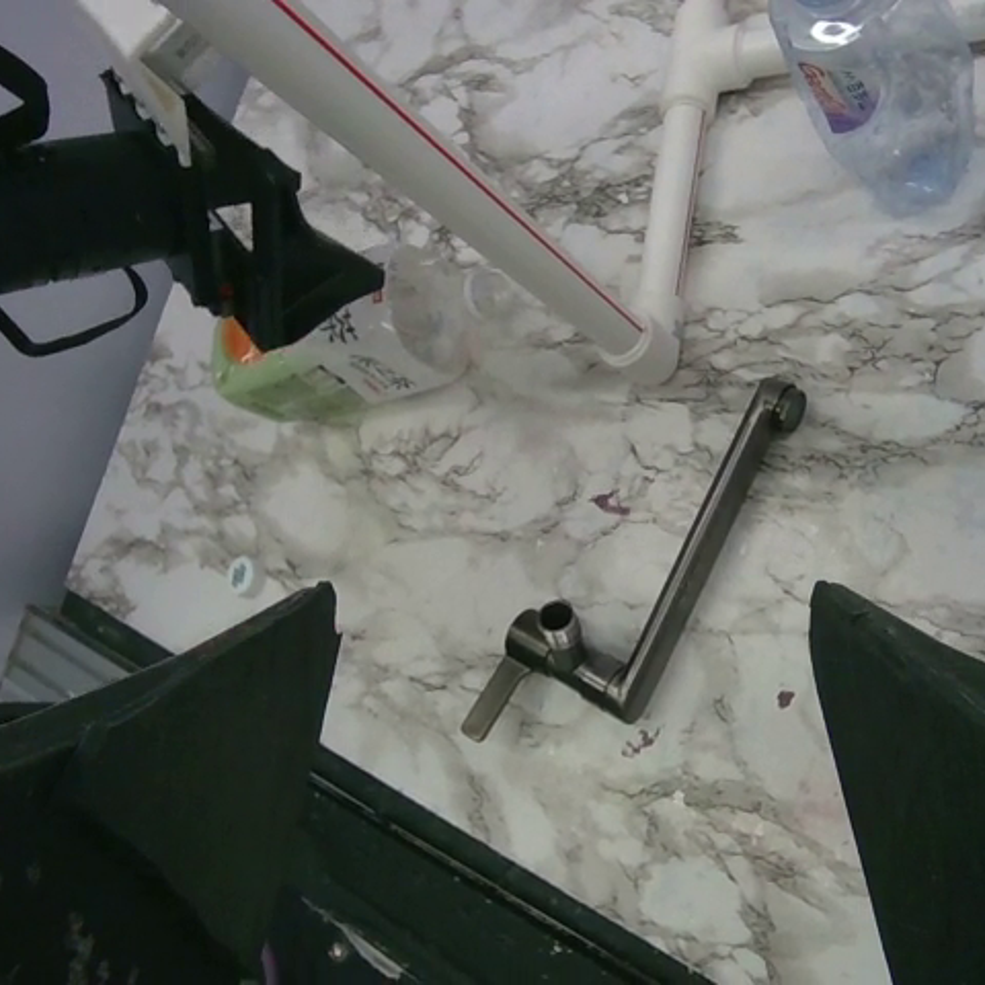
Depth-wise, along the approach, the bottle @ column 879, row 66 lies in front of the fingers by 24.0 centimetres.
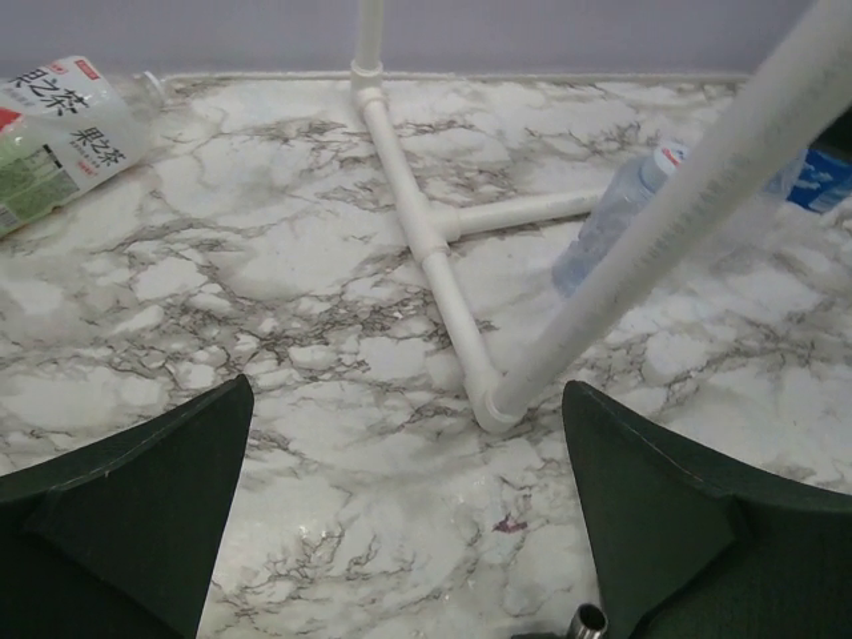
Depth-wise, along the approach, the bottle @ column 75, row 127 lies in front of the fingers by 32.4 centimetres.
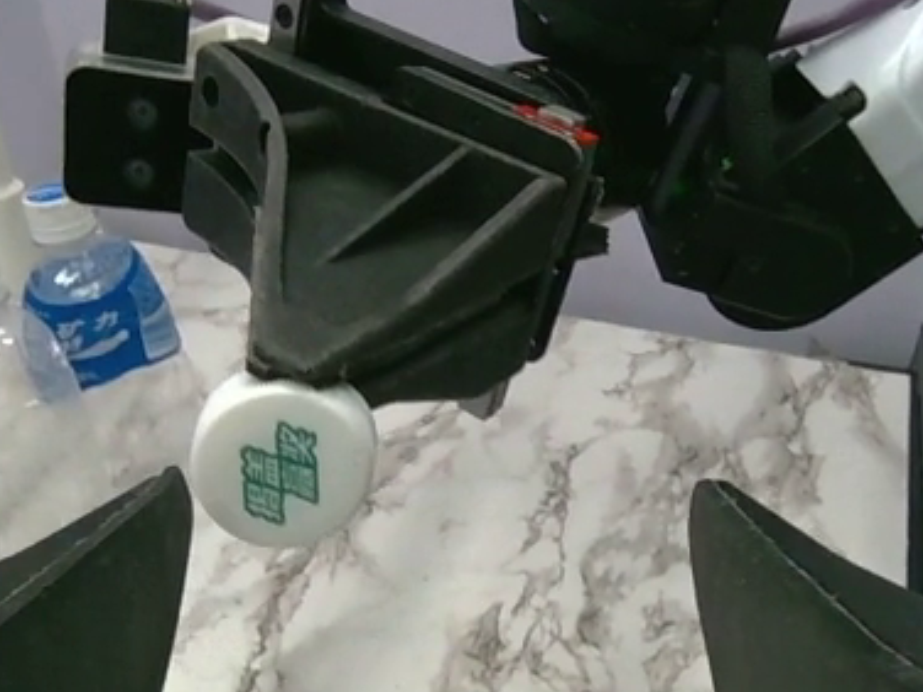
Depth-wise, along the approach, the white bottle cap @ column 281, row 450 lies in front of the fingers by 1.0 centimetres.
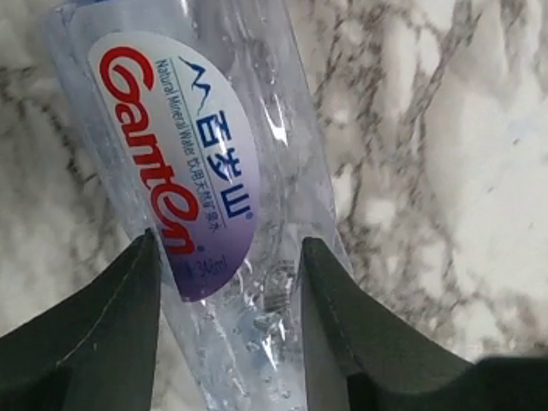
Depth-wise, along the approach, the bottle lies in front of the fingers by 1.6 centimetres.
